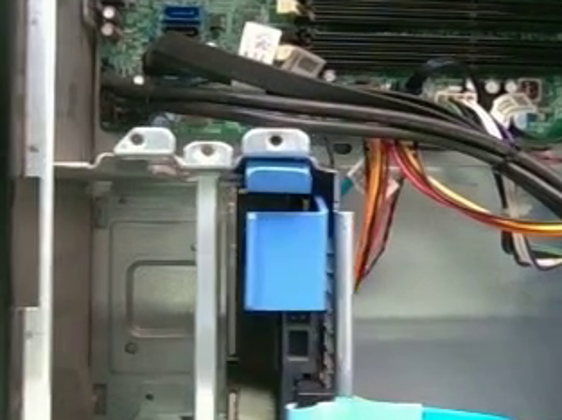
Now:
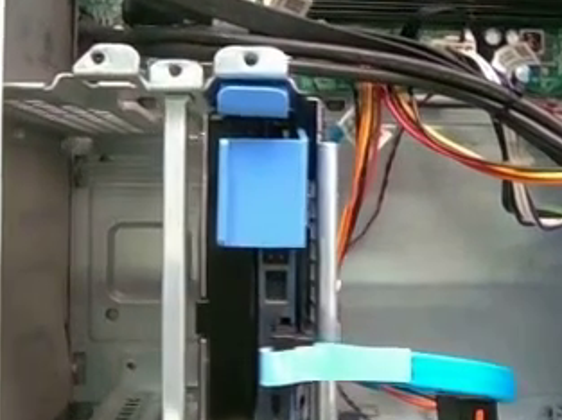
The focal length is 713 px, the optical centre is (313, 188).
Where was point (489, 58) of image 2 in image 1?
[488, 107]
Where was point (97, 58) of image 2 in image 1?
[136, 139]
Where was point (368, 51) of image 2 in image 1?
[377, 109]
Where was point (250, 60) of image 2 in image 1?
[275, 140]
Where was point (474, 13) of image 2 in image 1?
[475, 63]
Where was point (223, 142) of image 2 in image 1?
[251, 216]
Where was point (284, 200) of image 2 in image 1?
[306, 267]
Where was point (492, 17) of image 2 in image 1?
[492, 66]
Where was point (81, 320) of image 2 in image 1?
[102, 354]
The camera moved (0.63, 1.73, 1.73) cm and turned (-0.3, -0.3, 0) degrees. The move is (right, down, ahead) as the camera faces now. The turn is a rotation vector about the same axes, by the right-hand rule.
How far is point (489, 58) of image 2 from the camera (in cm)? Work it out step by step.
In image 1: (488, 107)
Lens distortion: small
Corrected for the turn = (488, 107) rotated by (0.3, 0.3, 0) degrees = (492, 103)
Disparity in y = 103 - 58 = 45 px
Pixels from centre = 103 - 188 = -85 px
Depth = (focal length · move down - pixels from centre · move ahead) / disparity = (713 · 1.73 - (-85) · 1.73) / 45 = (1233.49 - (-147.05)) / 45 = 1380.54 / 45 = 30.7 cm
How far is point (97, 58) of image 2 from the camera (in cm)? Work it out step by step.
In image 1: (136, 139)
Lens distortion: small
Corrected for the turn = (136, 139) rotated by (0.3, 0.3, 0) degrees = (140, 135)
Disparity in y = 135 - 58 = 77 px
Pixels from centre = 135 - 188 = -53 px
Depth = (focal length · move down - pixels from centre · move ahead) / disparity = (713 · 1.73 - (-53) · 1.73) / 77 = (1233.49 - (-91.69)) / 77 = 1325.18 / 77 = 17.2 cm
